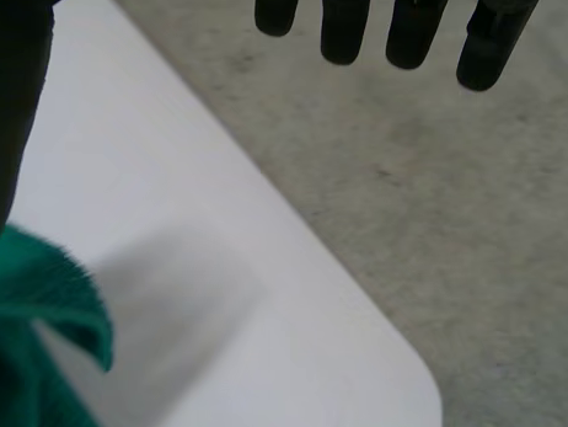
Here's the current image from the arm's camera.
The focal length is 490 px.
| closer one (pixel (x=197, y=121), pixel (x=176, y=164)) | pixel (x=176, y=164) |
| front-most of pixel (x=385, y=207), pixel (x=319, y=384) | pixel (x=319, y=384) |
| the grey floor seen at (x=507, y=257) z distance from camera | 54 centimetres |
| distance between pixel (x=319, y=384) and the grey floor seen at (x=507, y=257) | 28 centimetres |
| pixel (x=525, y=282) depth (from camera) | 54 centimetres |
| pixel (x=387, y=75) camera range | 53 centimetres |
